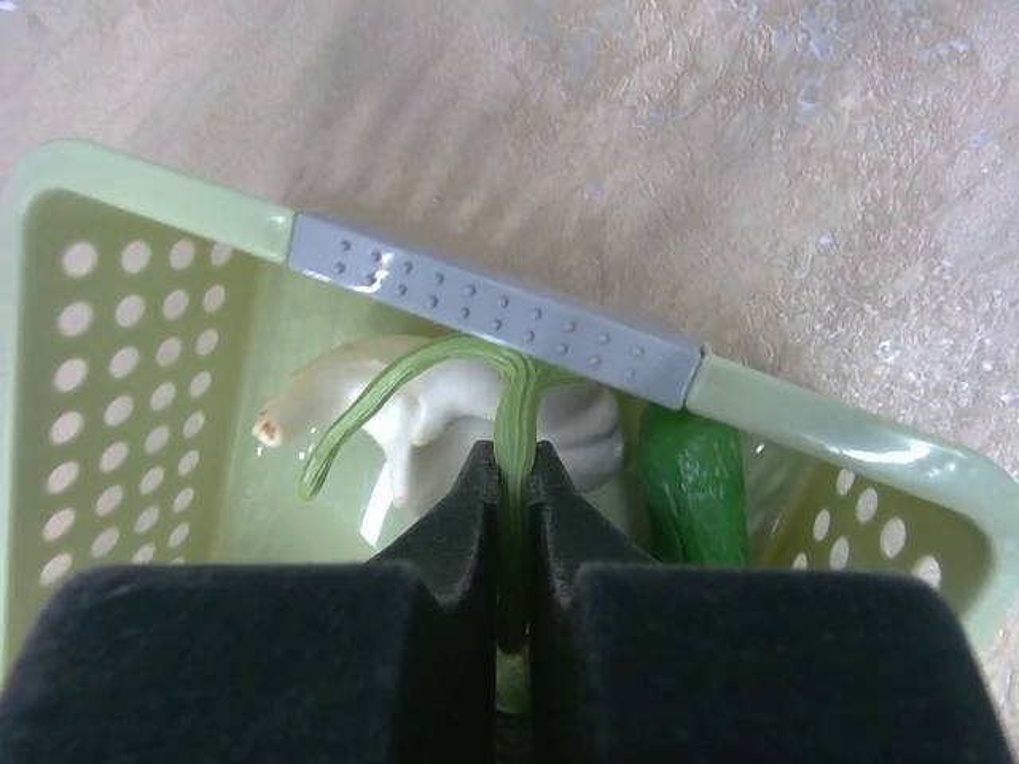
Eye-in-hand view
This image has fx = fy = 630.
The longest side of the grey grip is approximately seventy-seven millimetres.
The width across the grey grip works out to eleven millimetres.
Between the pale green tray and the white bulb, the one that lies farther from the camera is the white bulb.
